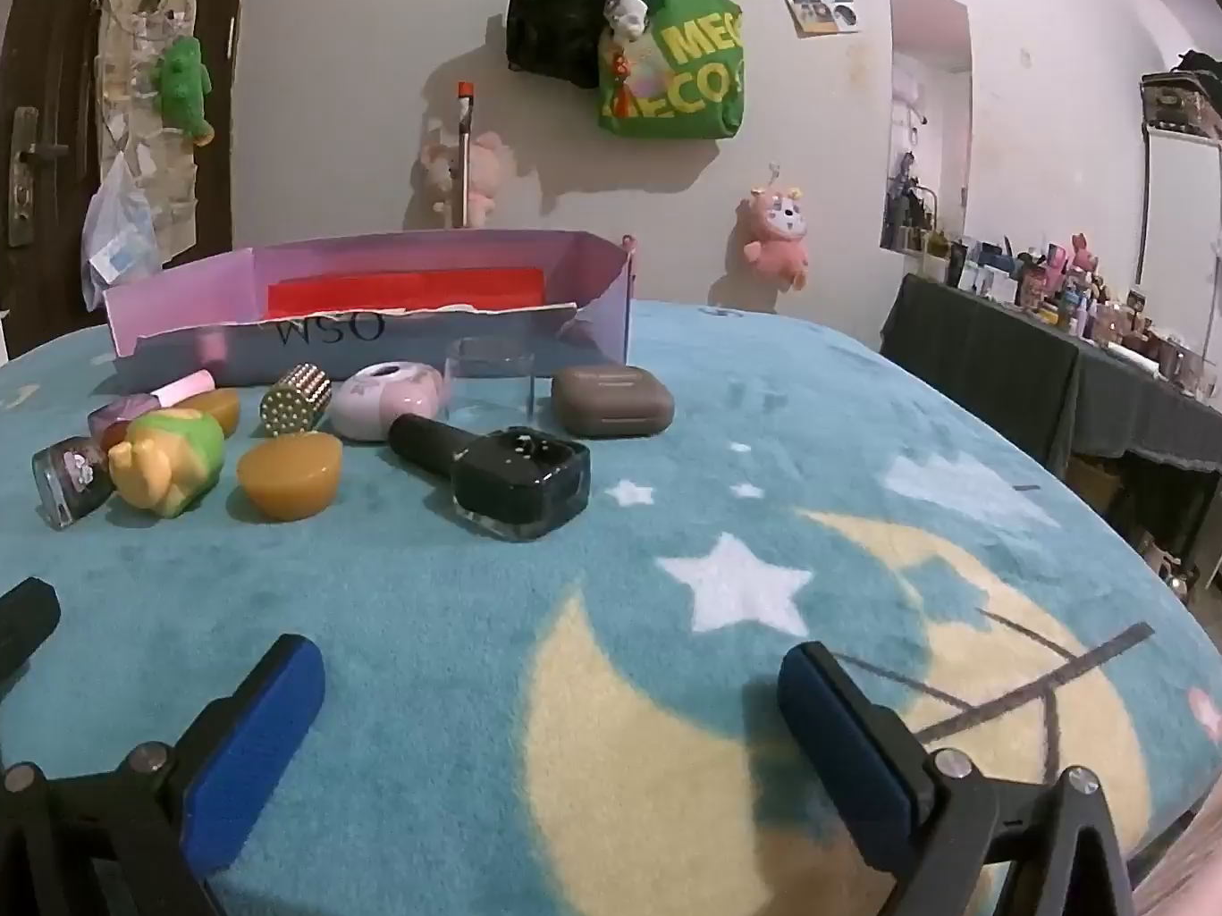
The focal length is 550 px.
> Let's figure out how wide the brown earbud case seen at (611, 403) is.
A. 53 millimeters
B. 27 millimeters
A
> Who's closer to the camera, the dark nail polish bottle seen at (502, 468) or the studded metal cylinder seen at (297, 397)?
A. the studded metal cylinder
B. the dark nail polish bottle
B
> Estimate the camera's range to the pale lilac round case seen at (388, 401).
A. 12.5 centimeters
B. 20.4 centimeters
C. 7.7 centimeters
B
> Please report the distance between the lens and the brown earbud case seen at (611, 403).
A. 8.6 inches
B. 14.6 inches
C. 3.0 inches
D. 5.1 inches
A
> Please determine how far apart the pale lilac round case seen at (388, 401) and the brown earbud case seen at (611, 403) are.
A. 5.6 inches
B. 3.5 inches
B
